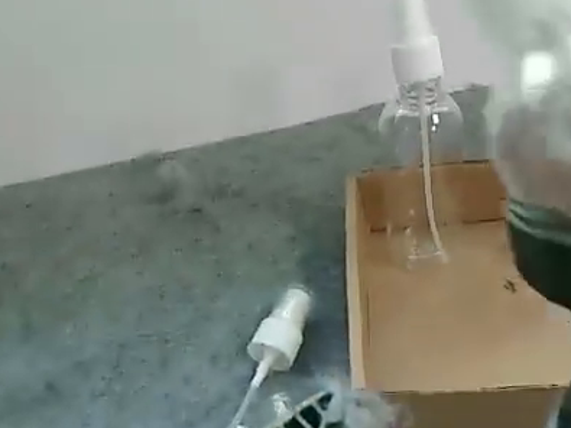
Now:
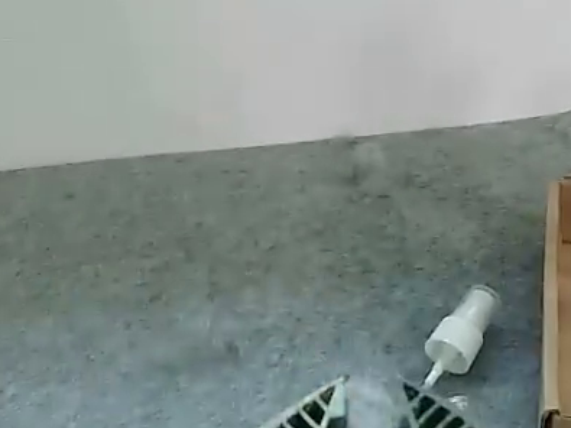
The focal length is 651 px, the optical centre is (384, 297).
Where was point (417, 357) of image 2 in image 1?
[242, 363]
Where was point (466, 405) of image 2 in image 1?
[287, 400]
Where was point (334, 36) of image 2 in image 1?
[120, 56]
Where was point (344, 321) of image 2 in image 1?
[169, 340]
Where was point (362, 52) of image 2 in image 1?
[152, 69]
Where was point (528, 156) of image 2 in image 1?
[333, 154]
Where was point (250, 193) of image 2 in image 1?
[57, 224]
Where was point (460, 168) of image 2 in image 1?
[270, 172]
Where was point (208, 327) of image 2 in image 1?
[25, 370]
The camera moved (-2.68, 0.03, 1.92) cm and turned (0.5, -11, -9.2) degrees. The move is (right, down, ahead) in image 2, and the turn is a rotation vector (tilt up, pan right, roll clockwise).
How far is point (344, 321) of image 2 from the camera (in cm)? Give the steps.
Same point in image 1: (169, 340)
Lens distortion: small
Without the rotation = (169, 340) rotated by (-0.5, 11, 9.2) degrees = (296, 320)
Parallax in x = 296 − 344 = -48 px
Pixels from centre = 296 − 384 = -88 px
Depth = (focal length × move right − pixels from centre × move ahead) / parallax = (651 × (-2.68) − (-88) × 1.92) / (-48) = (-1744.68 − (-168.96)) / (-48) = -1575.72 / (-48) = 32.8 cm
